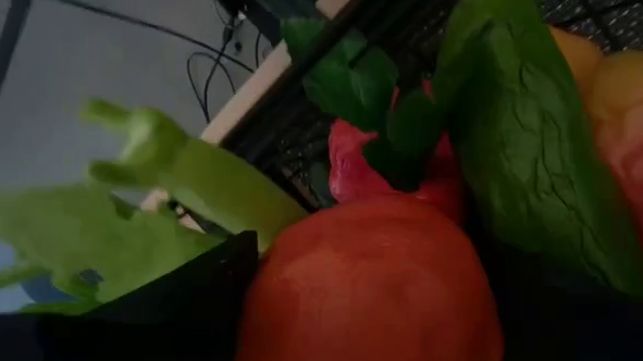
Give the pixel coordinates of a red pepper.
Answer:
[358,169]

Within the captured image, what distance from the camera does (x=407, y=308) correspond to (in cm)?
6.9

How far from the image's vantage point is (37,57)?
141.1 cm

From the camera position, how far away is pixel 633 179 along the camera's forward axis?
0.284 ft

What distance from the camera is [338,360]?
0.068 meters

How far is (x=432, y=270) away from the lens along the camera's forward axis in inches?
2.90

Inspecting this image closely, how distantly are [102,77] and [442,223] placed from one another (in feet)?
5.144

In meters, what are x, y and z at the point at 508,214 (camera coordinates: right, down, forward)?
(0.050, 0.009, 0.091)

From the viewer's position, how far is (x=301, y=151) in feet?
0.783

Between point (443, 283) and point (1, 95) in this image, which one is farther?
point (1, 95)

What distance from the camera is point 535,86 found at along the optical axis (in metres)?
0.085

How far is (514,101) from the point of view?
0.086 meters

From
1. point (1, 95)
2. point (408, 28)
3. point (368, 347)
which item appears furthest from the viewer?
point (1, 95)

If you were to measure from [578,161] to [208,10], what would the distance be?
3.983ft

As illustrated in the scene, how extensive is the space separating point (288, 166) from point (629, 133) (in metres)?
0.190

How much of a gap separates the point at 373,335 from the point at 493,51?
73 millimetres

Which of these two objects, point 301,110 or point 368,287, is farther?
point 301,110

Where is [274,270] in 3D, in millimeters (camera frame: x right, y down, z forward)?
(-11, 21, 82)
